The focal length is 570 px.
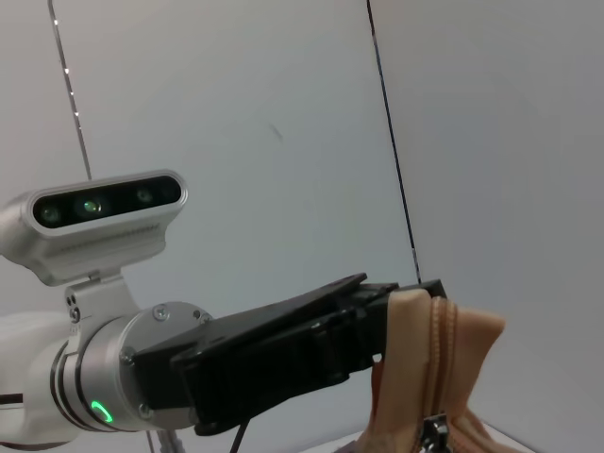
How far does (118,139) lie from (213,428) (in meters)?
0.564

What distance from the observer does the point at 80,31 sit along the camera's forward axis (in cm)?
68.1

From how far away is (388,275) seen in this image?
81.8cm

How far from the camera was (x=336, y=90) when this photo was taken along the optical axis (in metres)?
0.783

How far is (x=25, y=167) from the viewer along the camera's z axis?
66.8 centimetres

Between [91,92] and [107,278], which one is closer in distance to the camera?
[107,278]

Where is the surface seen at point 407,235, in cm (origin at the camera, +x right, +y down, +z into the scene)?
(14.3, 1.1, 82.4)

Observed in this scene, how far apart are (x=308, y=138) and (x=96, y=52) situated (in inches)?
11.02

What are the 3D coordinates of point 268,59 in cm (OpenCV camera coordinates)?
(-5.2, -22.0, 75.2)

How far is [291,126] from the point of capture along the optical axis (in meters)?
0.765

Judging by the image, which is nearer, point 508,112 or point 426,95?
point 508,112

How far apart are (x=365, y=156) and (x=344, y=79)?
0.108 metres

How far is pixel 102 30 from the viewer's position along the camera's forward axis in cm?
68.8

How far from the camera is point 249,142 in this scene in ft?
2.454

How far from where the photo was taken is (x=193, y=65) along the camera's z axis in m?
0.723

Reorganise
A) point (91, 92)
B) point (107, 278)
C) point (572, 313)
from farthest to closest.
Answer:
point (91, 92)
point (572, 313)
point (107, 278)

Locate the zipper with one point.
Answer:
[441,362]

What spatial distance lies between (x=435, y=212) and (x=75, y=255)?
56.0 cm
